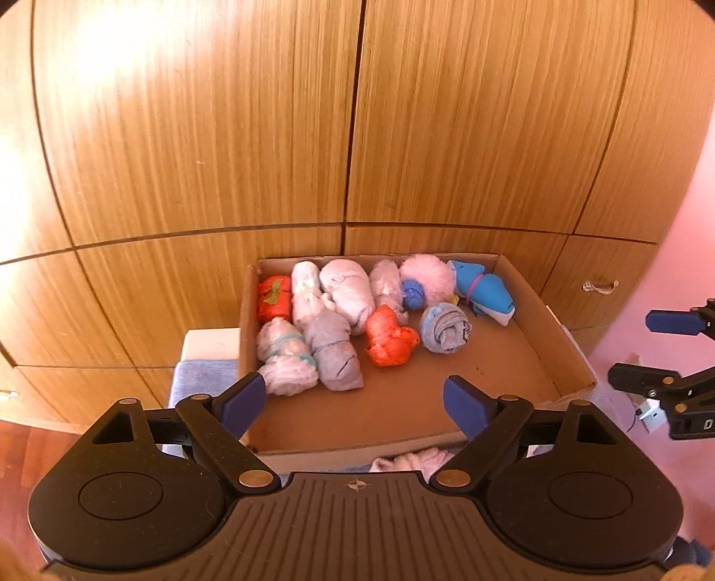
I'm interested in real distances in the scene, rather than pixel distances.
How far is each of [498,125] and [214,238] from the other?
321 millimetres

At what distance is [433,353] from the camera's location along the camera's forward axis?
327mm

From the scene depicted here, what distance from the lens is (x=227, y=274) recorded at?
36.2 cm

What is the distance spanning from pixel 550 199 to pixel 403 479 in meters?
0.41

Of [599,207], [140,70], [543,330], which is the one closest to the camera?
[140,70]

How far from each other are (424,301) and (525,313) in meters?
0.12

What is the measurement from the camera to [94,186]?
24.7cm

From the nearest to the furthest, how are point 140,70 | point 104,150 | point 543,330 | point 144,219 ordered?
point 140,70, point 104,150, point 144,219, point 543,330

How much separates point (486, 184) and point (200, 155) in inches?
11.73

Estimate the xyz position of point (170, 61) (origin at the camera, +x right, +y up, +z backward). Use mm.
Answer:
(-160, 200, -195)

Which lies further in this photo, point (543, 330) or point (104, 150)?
point (543, 330)

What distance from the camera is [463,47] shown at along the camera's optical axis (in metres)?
0.23

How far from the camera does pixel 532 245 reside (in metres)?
0.41

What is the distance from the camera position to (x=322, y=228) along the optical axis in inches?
13.67

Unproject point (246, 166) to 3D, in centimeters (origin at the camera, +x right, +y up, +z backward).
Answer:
(-10.7, 12.3, -28.3)

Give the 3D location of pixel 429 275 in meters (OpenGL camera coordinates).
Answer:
(0.074, 0.024, -0.356)

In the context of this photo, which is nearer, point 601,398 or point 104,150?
point 104,150

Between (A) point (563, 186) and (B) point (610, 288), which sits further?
(B) point (610, 288)

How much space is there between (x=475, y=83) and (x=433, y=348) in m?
0.26

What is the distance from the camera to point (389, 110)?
0.27m

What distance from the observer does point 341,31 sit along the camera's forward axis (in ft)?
0.70

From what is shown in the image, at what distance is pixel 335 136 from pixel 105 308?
36.0 cm

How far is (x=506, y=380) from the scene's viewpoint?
0.31 meters
